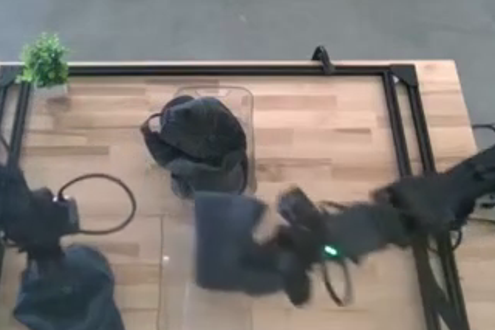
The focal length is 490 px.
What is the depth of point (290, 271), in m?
0.605
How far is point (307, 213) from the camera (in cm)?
63.0
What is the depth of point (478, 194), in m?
0.831
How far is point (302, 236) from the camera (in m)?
0.657
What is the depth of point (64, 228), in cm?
76.3
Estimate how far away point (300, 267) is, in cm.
61.1
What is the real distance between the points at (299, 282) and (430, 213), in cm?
18.9
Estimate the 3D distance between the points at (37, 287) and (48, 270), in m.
0.029
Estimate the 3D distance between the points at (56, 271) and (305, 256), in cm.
37.0
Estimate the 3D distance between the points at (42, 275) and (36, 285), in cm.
1.8
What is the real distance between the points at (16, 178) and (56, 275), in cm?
16.1
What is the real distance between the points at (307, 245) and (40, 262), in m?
0.396
